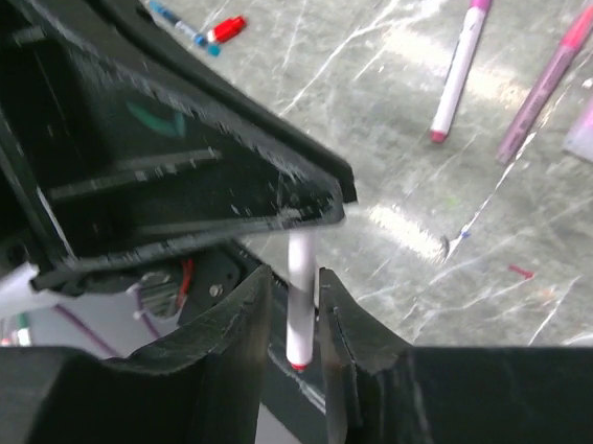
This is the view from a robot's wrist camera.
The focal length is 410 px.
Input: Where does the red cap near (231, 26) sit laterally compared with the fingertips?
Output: 2.7 inches left
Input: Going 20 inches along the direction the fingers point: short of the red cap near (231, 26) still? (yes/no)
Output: no
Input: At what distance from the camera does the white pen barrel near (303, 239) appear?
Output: approximately 5.5 inches
